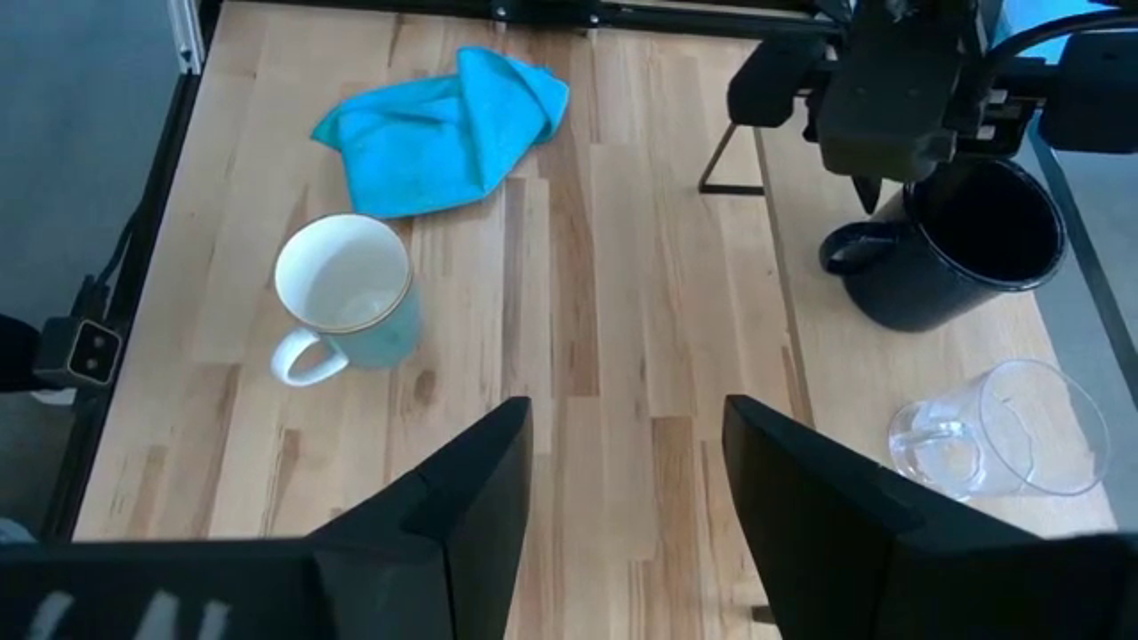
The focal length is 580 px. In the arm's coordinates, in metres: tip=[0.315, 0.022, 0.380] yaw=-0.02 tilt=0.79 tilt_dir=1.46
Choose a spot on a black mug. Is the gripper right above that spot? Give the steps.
Black mug: pixel (962, 242)
Spot straight below the gripper: (545, 543)
Error right in the picture ≈ 0.272 m
Error up in the picture ≈ 0.184 m
Picture right, in the arm's axes = (cos(yaw), sin(yaw)) = (cos(-0.02), sin(-0.02)) = (1.000, -0.020)
Picture up, in the arm's axes = (-sin(yaw), cos(yaw)) = (0.020, 1.000)
Move = error right × picture right + error up × picture up = 0.272 × (1.000, -0.020) + 0.184 × (0.020, 1.000) = (0.276, 0.179) m
New position = tip + move = (0.315, 0.022) + (0.276, 0.179) = (0.591, 0.201) m
Distance to move = √(0.276² + 0.179²) = 0.329 m
Lined up (within 0.02 m)? 0.329 ≥ 0.02, so no
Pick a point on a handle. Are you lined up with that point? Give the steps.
Handle: pixel (856, 246)
Spot straight below the gripper: (545, 543)
Error right in the picture ≈ 0.183 m
Error up in the picture ≈ 0.166 m
Picture right, in the arm's axes = (cos(yaw), sin(yaw)) = (cos(-0.02), sin(-0.02)) = (1.000, -0.020)
Picture up, in the arm's axes = (-sin(yaw), cos(yaw)) = (0.020, 1.000)
Move = error right × picture right + error up × picture up = 0.183 × (1.000, -0.020) + 0.166 × (0.020, 1.000) = (0.186, 0.162) m
New position = tip + move = (0.315, 0.022) + (0.186, 0.162) = (0.501, 0.184) m
Distance to move = √(0.186² + 0.162²) = 0.247 m
Lined up (within 0.02 m)? 0.247 ≥ 0.02, so no
